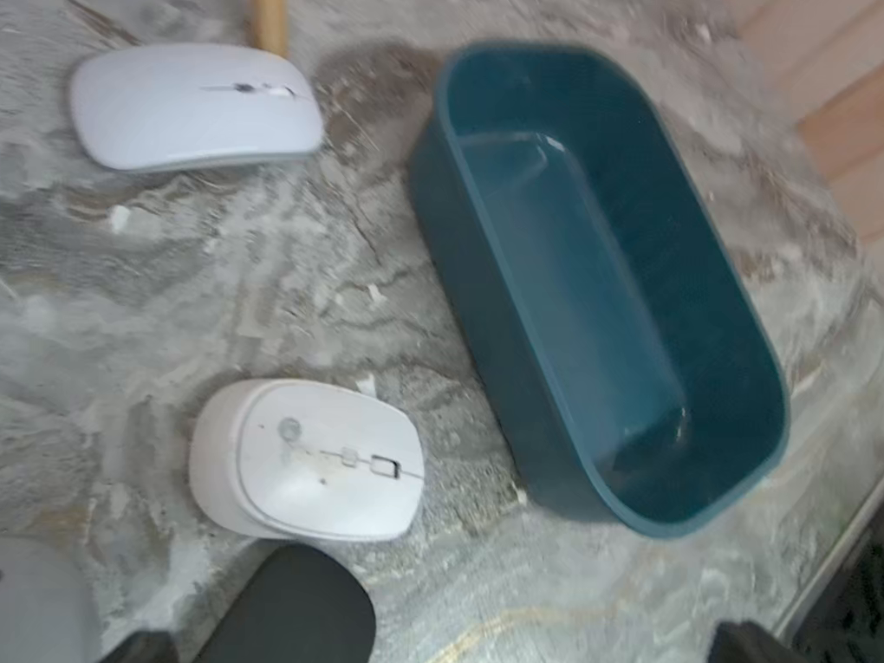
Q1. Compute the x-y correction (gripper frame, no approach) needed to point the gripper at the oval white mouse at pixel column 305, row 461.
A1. You'd move 2.1 in to the left and 2.4 in down.

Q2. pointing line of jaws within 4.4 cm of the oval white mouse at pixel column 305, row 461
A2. No

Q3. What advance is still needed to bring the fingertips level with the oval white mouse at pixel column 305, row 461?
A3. Still 4.5 in.

